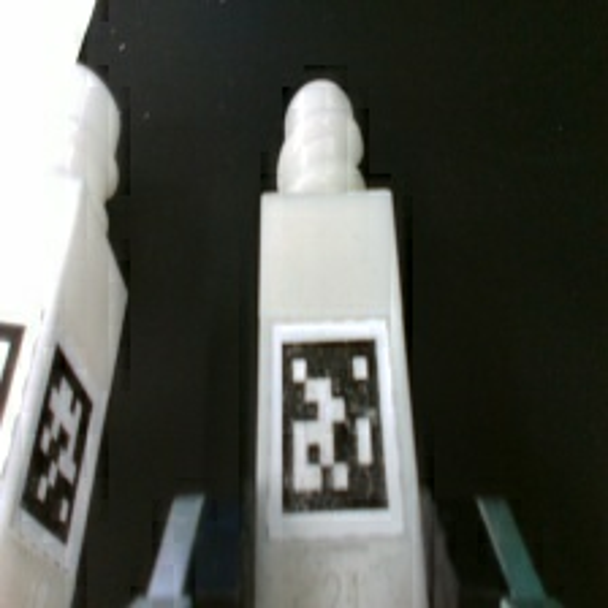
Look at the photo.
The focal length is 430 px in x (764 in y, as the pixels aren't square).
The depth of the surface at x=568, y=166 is 0.141 metres.
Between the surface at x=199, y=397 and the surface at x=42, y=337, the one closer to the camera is the surface at x=42, y=337.
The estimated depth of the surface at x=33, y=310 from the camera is 0.087 metres.
